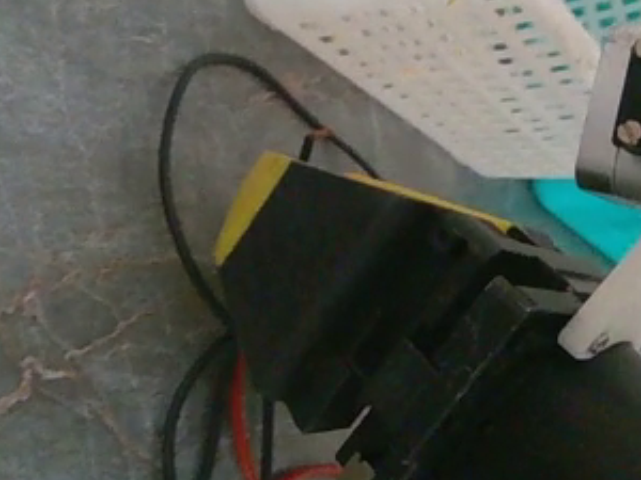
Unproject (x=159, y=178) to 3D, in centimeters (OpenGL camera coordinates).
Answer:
(-4.6, 1.8, -23.9)

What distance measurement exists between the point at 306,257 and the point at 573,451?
7.0 centimetres

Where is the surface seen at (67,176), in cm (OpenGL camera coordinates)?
(-6.4, 1.6, -21.2)

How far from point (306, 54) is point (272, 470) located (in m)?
0.158

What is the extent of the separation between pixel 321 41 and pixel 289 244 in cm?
12.1

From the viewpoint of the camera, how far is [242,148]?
0.903 ft

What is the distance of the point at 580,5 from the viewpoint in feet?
1.453

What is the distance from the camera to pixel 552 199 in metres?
0.491

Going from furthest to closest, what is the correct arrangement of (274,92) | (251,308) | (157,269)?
(274,92)
(157,269)
(251,308)

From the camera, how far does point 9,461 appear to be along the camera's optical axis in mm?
183

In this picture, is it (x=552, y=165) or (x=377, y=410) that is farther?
(x=552, y=165)

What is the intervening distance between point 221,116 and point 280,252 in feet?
0.273

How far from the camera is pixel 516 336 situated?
0.166 meters

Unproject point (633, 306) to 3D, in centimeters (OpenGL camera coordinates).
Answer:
(6.5, -1.3, -17.9)

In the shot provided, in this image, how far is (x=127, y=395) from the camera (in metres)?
0.214

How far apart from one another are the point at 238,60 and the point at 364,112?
3.35 inches

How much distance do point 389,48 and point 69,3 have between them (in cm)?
11.5

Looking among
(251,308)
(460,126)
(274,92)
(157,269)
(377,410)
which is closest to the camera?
(377,410)

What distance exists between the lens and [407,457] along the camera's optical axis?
176 millimetres

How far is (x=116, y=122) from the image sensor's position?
0.230 m

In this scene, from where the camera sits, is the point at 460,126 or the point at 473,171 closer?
the point at 460,126

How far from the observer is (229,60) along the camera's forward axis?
27.7 cm
